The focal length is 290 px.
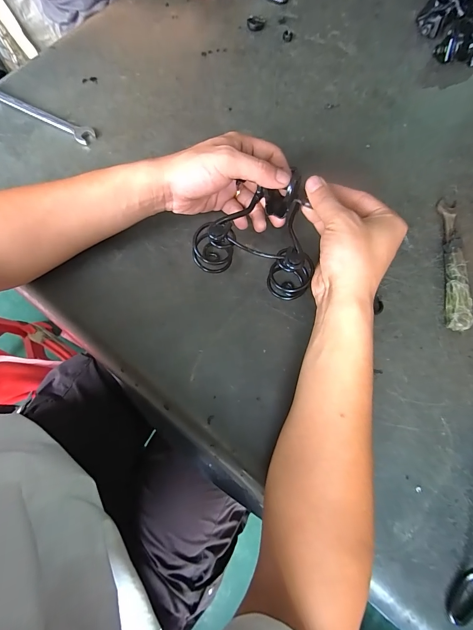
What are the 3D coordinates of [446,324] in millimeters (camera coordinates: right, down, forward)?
(234, 11, 329)

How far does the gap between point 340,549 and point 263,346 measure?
179 millimetres

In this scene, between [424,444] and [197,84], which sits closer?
[424,444]

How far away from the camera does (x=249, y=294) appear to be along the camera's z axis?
1.105ft

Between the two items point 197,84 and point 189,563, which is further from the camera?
point 197,84

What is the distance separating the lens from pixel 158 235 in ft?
1.163

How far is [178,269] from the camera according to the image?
347 millimetres

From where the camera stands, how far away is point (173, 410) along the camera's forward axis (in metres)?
0.305

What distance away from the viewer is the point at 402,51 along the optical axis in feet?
1.451

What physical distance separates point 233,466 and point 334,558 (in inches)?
4.67

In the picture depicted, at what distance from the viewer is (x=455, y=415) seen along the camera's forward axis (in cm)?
30.7

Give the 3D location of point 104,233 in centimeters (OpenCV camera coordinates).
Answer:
(-14.3, -8.8, 31.5)

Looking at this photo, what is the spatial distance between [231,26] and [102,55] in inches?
7.80

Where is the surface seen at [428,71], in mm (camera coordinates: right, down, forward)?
(285, -362, 437)

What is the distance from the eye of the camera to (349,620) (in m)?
0.196

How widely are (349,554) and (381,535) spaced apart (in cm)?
10.0

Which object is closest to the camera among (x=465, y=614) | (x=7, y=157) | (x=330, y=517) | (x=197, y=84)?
(x=330, y=517)

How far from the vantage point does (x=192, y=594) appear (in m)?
0.386

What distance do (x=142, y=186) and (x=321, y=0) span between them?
1.544 feet

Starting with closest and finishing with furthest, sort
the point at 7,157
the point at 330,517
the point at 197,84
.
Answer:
the point at 330,517, the point at 7,157, the point at 197,84

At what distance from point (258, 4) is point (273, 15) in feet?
0.110

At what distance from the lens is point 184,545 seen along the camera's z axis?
1.209 feet

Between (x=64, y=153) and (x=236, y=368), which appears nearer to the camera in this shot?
(x=236, y=368)
